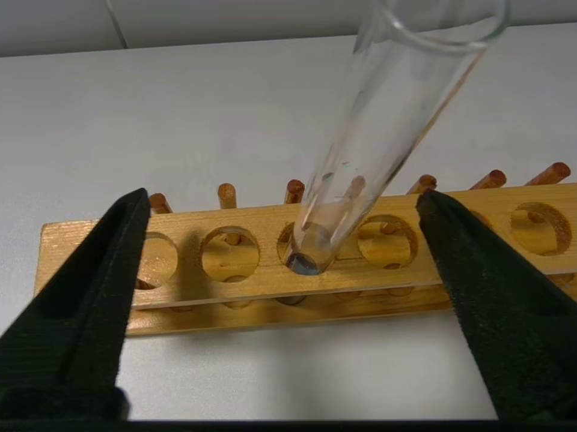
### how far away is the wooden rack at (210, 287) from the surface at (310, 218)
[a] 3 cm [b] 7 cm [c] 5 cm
c

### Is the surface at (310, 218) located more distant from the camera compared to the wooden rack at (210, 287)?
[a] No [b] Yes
a

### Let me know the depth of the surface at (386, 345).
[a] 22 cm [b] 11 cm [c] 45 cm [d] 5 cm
a

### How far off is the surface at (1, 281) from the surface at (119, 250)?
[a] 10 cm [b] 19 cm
b

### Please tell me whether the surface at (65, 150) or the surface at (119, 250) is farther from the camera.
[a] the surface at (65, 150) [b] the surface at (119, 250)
a

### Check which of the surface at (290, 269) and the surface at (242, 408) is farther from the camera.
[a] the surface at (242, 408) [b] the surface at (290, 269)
a

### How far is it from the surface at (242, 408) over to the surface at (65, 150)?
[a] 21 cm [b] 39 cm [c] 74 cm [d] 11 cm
a

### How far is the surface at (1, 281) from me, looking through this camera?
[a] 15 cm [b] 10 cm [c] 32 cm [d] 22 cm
d

